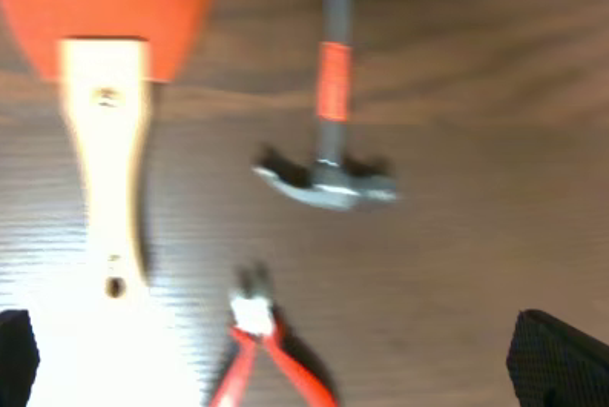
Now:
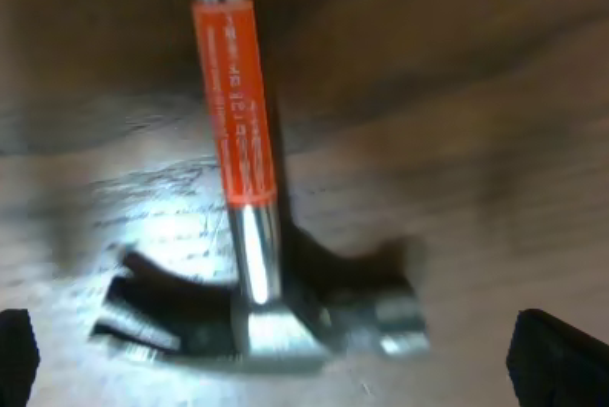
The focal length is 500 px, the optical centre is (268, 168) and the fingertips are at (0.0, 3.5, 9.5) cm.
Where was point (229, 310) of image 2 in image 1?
[307, 177]
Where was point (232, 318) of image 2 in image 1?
[311, 176]
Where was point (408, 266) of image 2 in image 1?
[390, 170]
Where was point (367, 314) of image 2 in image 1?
[372, 183]
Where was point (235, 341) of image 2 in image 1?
[310, 182]
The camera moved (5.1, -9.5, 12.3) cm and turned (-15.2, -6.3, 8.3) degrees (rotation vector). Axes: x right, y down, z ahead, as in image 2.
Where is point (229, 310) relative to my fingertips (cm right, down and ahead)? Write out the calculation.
Same point in image 1: (307, 177)
Lens distortion: small
Without the rotation = (307, 177) rotated by (15.2, 6.3, -8.3) degrees = (356, 31)
Shift in y = 31 - 310 = -279 px
Pixels from centre = 31 - 168 = -137 px
Depth = (focal length · move down - pixels from centre · move ahead) / shift = (500 · (-9.5) - (-137) · 12.3) / (-279) = (-4750 - (-1685.1)) / (-279) = -3064.9 / (-279) = 11.0 cm
Right of the camera = (x - centre x) · depth / focal length = (229 - 268) · 11.0 / 500 = -0.9 cm
Down from the camera = (y - centre y) · depth / focal length = (310 - 168) · 11.0 / 500 = 3.1 cm
Offset = (right, down, depth) - fingertips = (-0.9, 3.1, 11.0) - (0.0, 3.5, 9.5) = (-0.9, -0.4, 1.5) cm
Would closing now pinch that exact spot? no
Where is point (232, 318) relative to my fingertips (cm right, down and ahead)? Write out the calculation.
Same point in image 1: (311, 176)
Lens distortion: small
Without the rotation = (311, 176) rotated by (15.2, 6.3, -8.3) degrees = (360, 29)
Shift in y = 29 - 318 = -289 px
Pixels from centre = 29 - 168 = -139 px
Depth = (focal length · move down - pixels from centre · move ahead) / shift = (500 · (-9.5) - (-139) · 12.3) / (-289) = (-4750 - (-1709.7)) / (-289) = -3040.3 / (-289) = 10.5 cm
Right of the camera = (x - centre x) · depth / focal length = (232 - 268) · 10.5 / 500 = -0.8 cm
Down from the camera = (y - centre y) · depth / focal length = (318 - 168) · 10.5 / 500 = 3.1 cm
Offset = (right, down, depth) - fingertips = (-0.8, 3.1, 10.5) - (0.0, 3.5, 9.5) = (-0.8, -0.4, 1.0) cm
Would closing now pinch that exact spot? maybe
